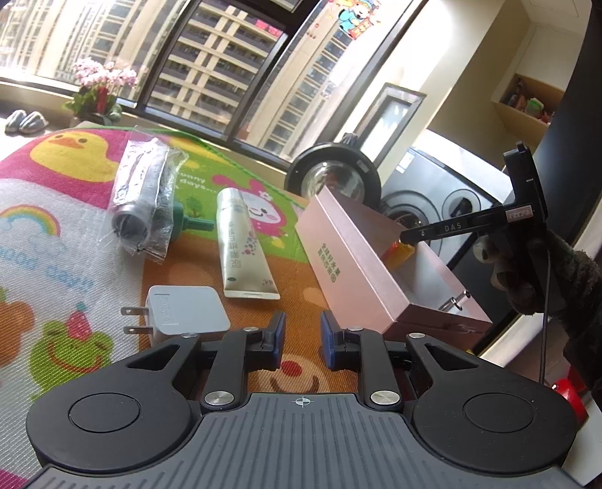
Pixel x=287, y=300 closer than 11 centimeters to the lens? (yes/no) no
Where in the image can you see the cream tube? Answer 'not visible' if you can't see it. x=243, y=250
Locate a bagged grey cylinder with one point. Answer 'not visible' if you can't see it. x=141, y=203
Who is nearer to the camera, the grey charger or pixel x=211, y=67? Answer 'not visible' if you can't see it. grey charger
